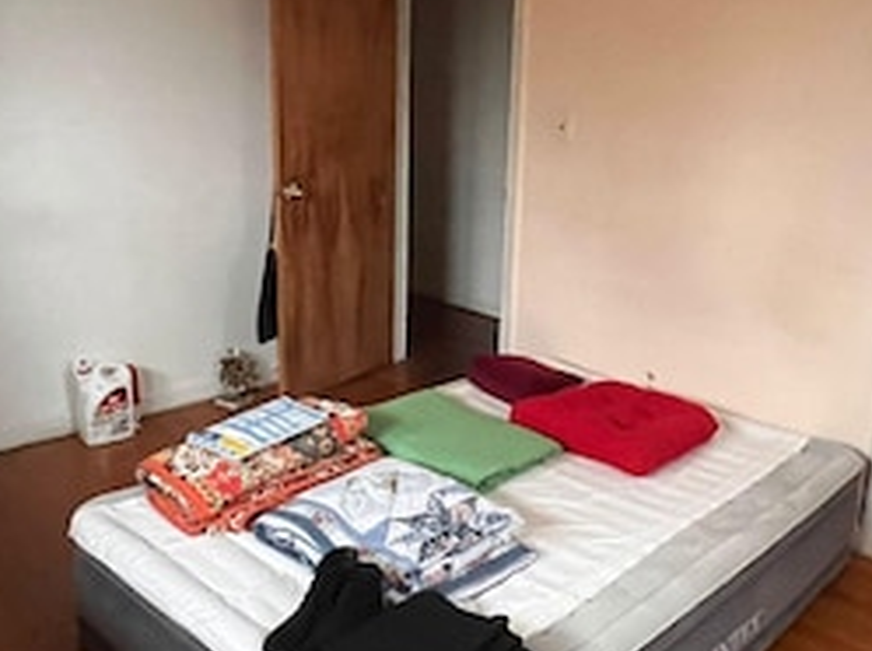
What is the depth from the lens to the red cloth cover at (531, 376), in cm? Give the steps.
Opposite edges: (474, 357), (565, 390)
True span across the view: about 32.1 cm
Span in the image = sqrt((565 - 474)^2 + (390 - 357)^2) = 97 px
Focal length: about 870 px
Depth = focal length * true span / span in the image = 870 * 32.1 / 97 = 287.9 cm
